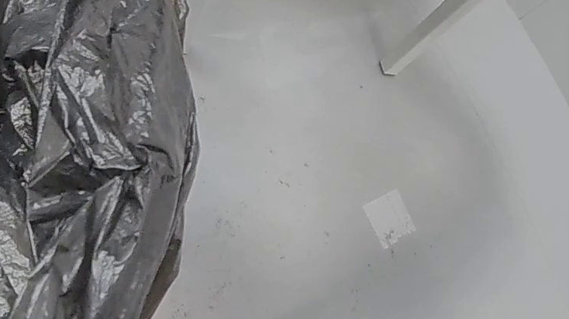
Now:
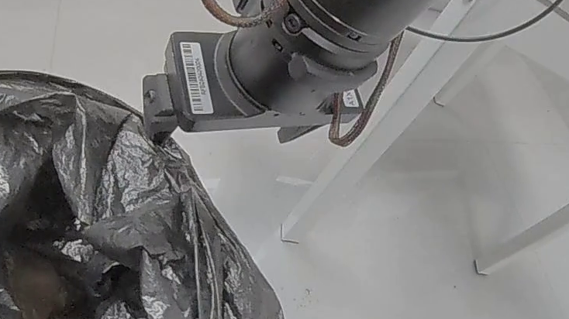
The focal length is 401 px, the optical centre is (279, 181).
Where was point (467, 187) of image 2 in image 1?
out of view
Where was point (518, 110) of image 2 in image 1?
out of view
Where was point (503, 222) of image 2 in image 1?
[406, 27]
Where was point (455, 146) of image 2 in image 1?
out of view
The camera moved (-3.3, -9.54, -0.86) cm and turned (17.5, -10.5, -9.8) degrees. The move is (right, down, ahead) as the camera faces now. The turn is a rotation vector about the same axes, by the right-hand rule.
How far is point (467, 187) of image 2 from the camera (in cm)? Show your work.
In image 1: out of view, so can't triangulate
Depth ≈ 71.0 cm
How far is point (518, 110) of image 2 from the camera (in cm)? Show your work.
In image 1: out of view, so can't triangulate
Depth ≈ 95.2 cm
